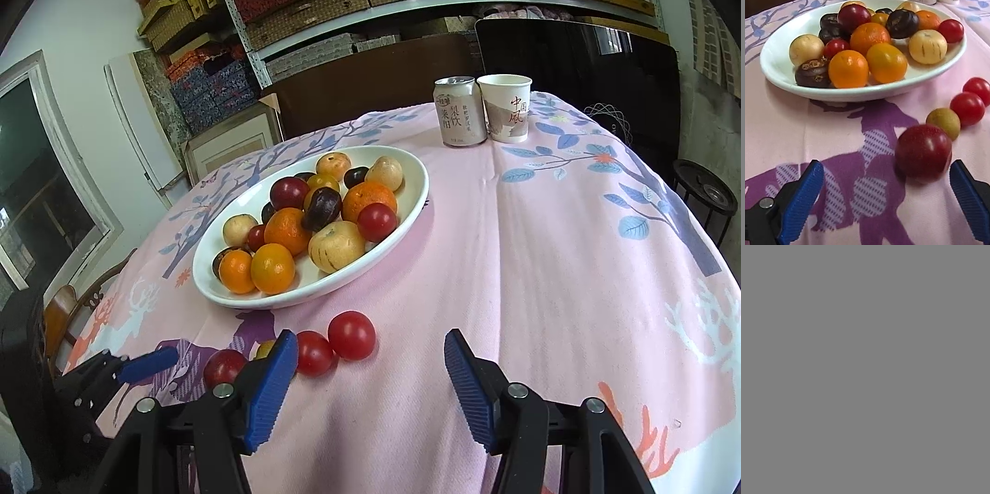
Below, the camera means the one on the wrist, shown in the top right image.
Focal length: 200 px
how wide the dark red plum @ [923, 152] is?
[A] 2 cm [B] 4 cm
=> [B] 4 cm
The dark red plum @ [923, 152] is how far from the camera?
[A] 7 cm [B] 33 cm [C] 12 cm [D] 20 cm
=> [C] 12 cm
